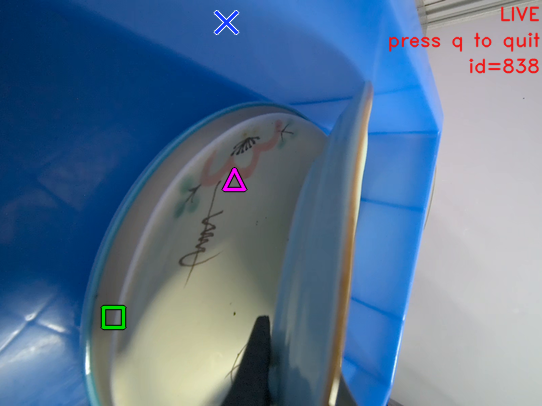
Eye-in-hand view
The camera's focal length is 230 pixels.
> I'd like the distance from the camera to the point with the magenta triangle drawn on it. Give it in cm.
12.3
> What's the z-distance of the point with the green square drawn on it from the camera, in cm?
8.4
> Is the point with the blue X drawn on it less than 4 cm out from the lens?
No.
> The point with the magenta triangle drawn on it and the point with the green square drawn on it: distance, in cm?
7.3
